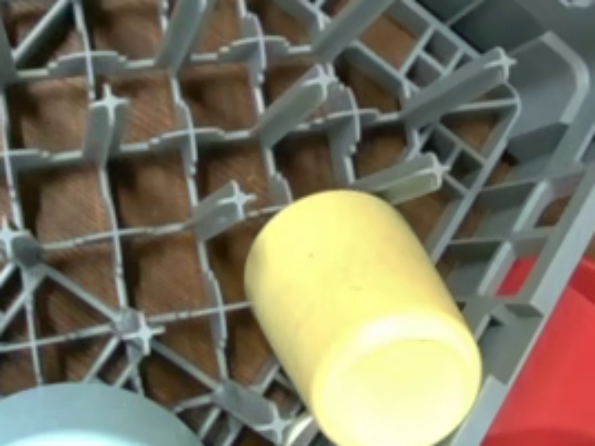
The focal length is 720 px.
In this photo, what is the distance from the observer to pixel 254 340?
0.326 m

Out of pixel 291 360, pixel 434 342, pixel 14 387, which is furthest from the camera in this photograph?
pixel 14 387

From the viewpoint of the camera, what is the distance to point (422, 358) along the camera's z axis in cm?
22.8

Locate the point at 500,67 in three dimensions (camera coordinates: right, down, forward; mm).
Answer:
(80, -61, 286)

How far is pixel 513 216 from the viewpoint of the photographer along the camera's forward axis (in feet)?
1.040

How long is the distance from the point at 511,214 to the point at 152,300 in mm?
162

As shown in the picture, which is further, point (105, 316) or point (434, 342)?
point (105, 316)

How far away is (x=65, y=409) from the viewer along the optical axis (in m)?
0.223

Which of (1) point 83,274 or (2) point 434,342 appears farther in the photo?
(1) point 83,274

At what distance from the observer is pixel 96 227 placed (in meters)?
0.314

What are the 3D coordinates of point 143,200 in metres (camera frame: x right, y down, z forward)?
(-0.070, -0.010, 0.322)

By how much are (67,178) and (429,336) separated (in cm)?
17.6

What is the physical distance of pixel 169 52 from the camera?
1.005 ft

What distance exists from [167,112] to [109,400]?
0.143 meters

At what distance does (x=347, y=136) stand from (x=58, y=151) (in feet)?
0.432

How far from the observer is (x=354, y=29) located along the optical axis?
31.1 cm

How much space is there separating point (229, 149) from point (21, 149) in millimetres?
95

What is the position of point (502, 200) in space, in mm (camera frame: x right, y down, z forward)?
(95, -11, 341)

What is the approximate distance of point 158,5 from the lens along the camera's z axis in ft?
1.097

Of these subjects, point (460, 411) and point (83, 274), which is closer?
point (460, 411)

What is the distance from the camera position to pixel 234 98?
1.117 feet

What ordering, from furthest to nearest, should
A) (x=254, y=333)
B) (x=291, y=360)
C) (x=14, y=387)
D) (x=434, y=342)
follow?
(x=254, y=333) > (x=14, y=387) > (x=291, y=360) > (x=434, y=342)

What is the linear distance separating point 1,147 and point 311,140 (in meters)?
0.142
